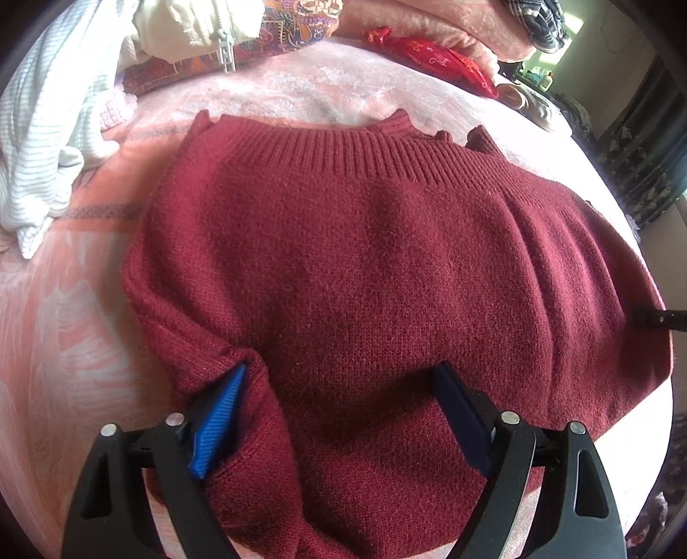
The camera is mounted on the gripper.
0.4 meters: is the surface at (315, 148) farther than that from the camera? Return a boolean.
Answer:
false
